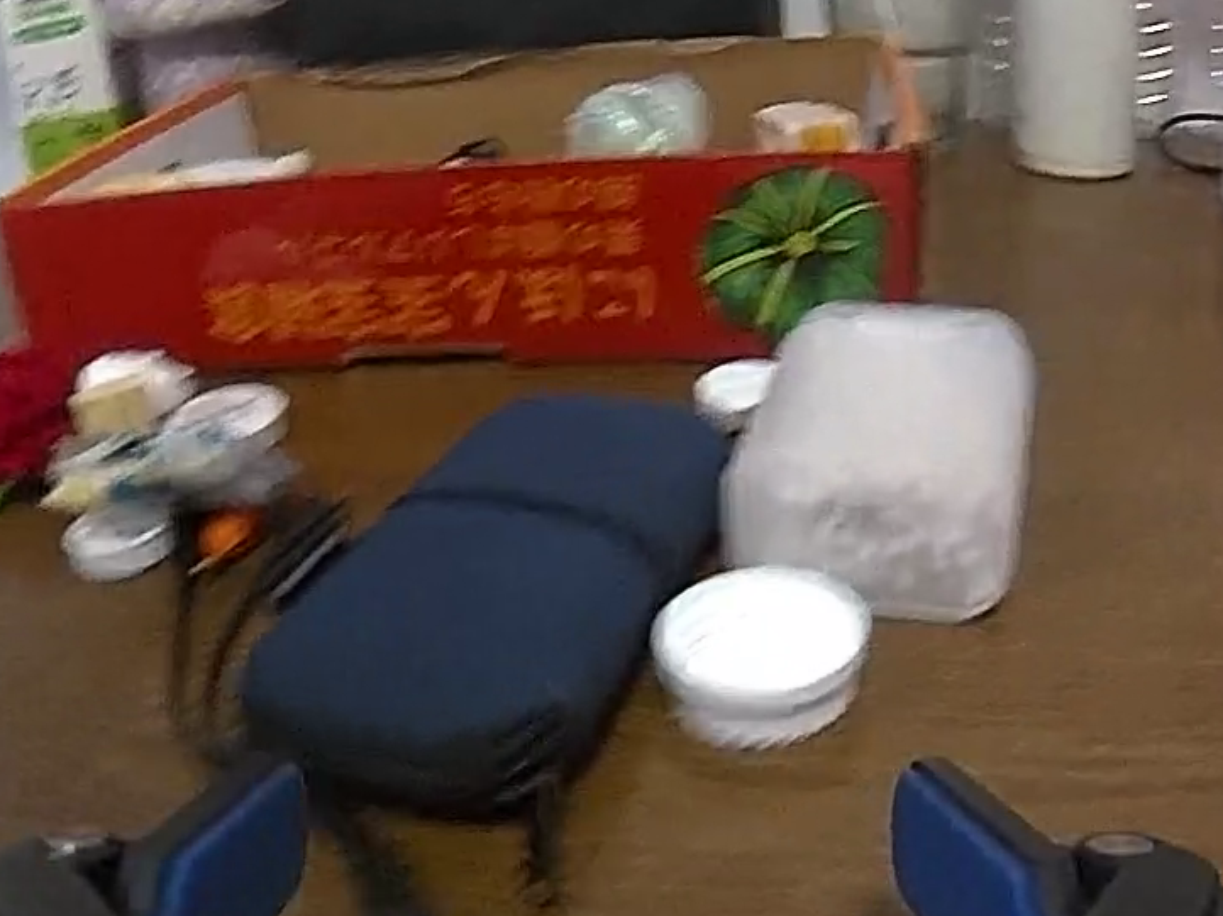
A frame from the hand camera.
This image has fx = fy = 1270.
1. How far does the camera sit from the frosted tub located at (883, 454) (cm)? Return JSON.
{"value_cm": 26.8}
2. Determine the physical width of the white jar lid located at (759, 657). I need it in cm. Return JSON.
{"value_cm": 4.1}
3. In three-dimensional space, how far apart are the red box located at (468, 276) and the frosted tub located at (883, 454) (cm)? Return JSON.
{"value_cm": 17.8}
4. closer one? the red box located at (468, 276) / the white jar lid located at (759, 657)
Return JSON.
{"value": "white jar lid"}
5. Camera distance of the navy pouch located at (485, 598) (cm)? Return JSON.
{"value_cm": 24.3}
